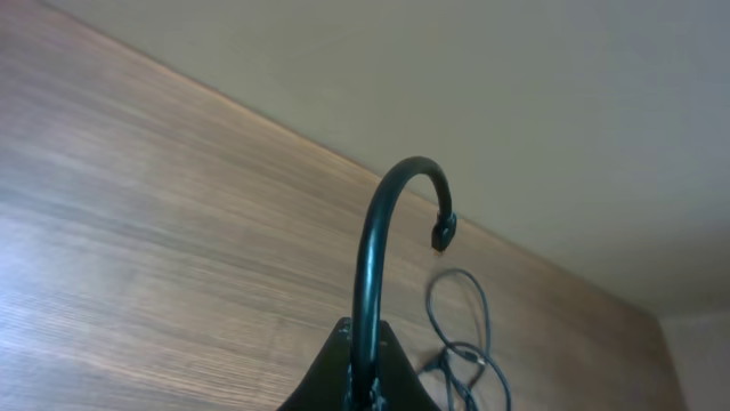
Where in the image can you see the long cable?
(371,239)

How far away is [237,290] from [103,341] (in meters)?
0.13

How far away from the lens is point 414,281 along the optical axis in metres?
0.57

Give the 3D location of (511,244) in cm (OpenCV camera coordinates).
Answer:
(29.4, 7.7, 74.5)

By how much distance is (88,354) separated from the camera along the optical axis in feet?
1.11

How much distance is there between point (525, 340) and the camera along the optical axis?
0.64 metres

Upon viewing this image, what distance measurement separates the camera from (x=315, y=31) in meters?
0.45

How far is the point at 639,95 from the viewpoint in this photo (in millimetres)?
449

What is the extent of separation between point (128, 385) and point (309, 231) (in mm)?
263

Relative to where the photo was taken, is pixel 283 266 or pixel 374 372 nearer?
pixel 374 372

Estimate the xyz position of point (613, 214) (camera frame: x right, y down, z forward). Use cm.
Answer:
(42.8, 1.3, 63.4)

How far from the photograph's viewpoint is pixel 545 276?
2.492 feet

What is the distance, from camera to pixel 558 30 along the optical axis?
403 millimetres

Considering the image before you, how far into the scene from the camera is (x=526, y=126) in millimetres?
513

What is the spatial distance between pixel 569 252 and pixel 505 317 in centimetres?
22.6

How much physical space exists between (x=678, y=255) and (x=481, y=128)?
0.51 meters

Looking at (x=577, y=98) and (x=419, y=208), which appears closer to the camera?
(x=577, y=98)

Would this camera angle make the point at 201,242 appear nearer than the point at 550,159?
Yes
